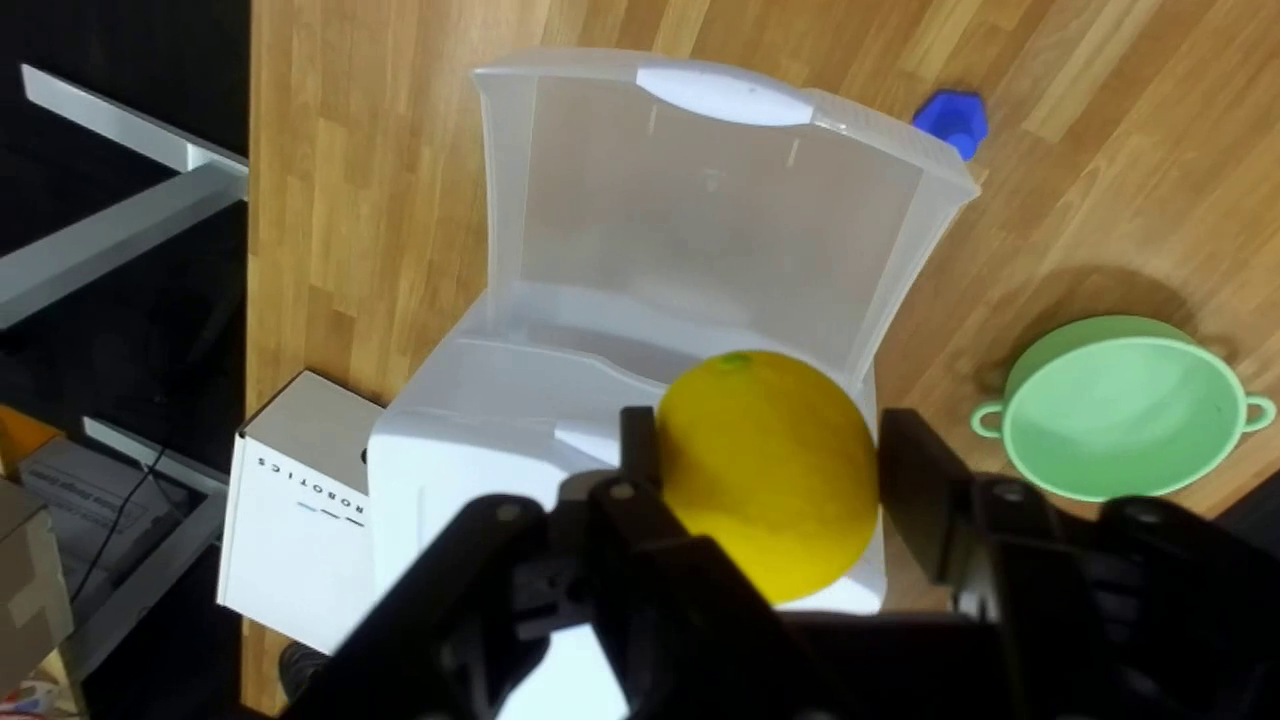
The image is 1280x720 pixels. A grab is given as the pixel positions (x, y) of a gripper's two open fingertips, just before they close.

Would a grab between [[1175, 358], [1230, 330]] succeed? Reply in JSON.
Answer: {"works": true}

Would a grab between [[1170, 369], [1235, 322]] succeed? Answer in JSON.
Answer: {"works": true}

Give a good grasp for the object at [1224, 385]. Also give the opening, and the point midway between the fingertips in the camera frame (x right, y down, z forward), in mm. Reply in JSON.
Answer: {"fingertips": [[979, 445], [1047, 407]], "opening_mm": 64, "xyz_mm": [309, 53, 608]}

